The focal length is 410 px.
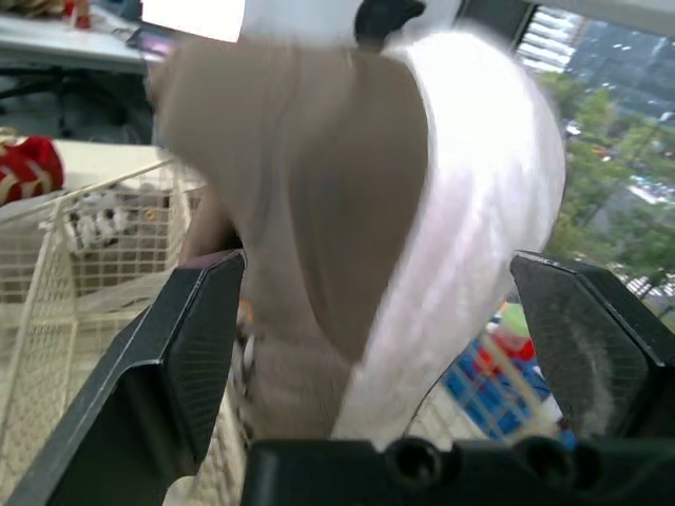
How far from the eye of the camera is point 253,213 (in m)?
0.11

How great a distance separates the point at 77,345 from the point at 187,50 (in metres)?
0.32

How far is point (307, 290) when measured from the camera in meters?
0.11

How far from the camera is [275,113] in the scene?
0.11 metres

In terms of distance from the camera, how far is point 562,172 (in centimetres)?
12.3

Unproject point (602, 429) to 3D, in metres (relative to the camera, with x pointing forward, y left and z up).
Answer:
(0.070, -0.046, -0.031)

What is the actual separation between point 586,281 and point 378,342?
2.07 inches

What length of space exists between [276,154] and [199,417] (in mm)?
65

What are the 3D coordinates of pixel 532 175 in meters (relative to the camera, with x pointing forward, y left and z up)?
(0.116, -0.055, 0.022)

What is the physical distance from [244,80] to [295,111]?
0.02 metres

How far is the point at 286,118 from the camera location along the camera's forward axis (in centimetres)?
10.7

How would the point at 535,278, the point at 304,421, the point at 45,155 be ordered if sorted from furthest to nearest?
the point at 45,155, the point at 304,421, the point at 535,278

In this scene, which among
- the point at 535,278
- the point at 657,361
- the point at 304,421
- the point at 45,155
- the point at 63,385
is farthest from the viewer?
the point at 45,155

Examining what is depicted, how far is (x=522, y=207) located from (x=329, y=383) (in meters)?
0.07

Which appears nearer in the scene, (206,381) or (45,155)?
(206,381)

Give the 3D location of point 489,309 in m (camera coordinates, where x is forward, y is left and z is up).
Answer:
(0.119, -0.044, -0.016)

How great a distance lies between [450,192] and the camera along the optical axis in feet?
0.36

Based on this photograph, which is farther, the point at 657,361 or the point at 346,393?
the point at 346,393

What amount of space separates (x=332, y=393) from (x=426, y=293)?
41mm

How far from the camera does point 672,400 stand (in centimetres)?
6.1

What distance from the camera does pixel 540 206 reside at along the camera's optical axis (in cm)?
11.8

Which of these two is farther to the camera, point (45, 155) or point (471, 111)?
point (45, 155)

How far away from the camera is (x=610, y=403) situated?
2.74 inches
